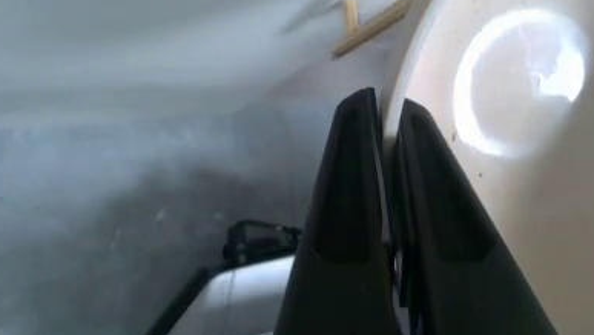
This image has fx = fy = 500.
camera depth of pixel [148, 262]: 73.4 centimetres.
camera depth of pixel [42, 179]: 70.1 centimetres.
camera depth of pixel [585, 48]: 14.5 centimetres.
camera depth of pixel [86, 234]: 73.1 centimetres.
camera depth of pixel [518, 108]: 15.1 centimetres.
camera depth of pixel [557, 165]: 15.8 centimetres.
